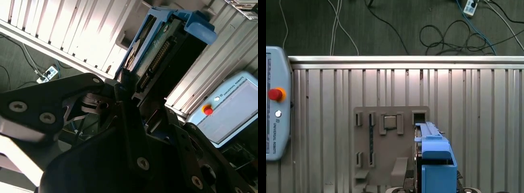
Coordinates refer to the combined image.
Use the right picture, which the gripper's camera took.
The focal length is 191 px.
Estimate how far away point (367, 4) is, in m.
1.362
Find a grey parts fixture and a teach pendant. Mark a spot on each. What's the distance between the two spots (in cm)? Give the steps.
Grey parts fixture: pixel (388, 146), depth ≈ 52.4 cm
Teach pendant: pixel (273, 108), depth ≈ 48.9 cm
Gap in the image plane ≈ 31.2 cm
Depth gap = 52.4 - 48.9 = 3.5 cm
Distance = sqrt(gap in the image plane^2 + depth gap^2) = sqrt(31.2^2 + 3.5^2) = 31.4 cm
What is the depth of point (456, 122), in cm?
53.4
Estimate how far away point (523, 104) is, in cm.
53.4
